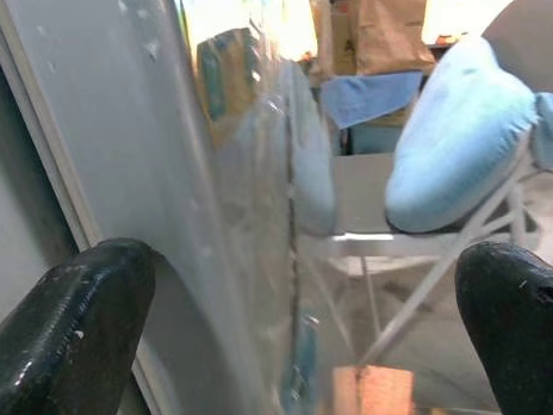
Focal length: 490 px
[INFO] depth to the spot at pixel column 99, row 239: 9.9 cm.
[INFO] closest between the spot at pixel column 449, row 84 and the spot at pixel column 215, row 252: The spot at pixel column 215, row 252.
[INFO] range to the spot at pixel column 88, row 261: 7.9 cm.
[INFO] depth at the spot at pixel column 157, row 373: 11.4 cm.
